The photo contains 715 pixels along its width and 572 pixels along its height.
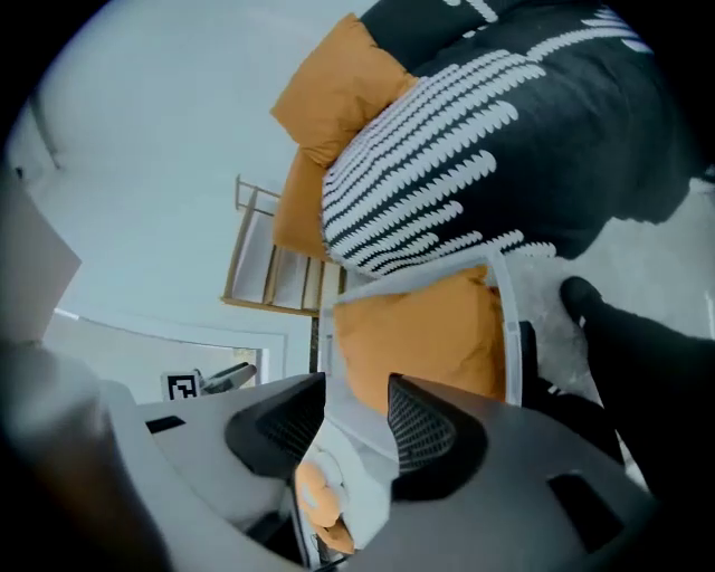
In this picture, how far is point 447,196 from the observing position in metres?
0.303

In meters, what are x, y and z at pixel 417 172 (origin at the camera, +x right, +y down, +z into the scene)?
(0.123, -0.238, 0.290)

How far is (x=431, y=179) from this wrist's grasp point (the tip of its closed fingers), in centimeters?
36.2

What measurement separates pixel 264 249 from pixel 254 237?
0.373 feet

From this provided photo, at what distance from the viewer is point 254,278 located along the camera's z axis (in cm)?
101.3

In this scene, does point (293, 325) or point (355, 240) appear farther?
point (293, 325)

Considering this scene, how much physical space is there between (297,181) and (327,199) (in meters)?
0.153

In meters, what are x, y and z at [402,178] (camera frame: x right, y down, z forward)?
(0.098, -0.239, 0.315)

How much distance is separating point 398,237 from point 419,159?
0.692 ft

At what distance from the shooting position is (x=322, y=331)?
651mm

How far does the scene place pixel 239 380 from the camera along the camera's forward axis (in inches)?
10.90

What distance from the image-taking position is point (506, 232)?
356 millimetres

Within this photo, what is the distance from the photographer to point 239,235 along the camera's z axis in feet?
2.384

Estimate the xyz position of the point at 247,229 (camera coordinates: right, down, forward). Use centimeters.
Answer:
(-70.2, -38.9, 93.8)

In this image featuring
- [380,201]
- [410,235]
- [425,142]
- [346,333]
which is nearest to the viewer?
[425,142]

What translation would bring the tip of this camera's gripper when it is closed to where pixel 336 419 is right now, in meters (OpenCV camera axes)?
(-0.059, 0.377, 0.370)

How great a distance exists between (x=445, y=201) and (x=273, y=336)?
1.145 metres

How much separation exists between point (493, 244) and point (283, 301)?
1.173 m

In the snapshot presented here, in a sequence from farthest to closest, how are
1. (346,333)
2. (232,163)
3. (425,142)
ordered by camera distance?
(232,163)
(346,333)
(425,142)

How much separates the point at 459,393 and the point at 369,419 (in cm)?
52.0

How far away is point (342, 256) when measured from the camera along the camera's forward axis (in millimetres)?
585

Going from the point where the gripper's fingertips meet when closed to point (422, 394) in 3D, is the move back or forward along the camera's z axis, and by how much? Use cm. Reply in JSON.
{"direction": "back", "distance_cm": 3.2}

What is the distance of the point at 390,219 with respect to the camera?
1.309 feet

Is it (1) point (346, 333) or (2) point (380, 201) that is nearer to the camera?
(2) point (380, 201)

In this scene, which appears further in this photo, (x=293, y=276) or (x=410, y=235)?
(x=293, y=276)

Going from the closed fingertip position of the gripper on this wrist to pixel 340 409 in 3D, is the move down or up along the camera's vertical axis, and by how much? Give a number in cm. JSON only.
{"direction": "down", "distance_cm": 37.6}

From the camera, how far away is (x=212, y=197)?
0.882 metres
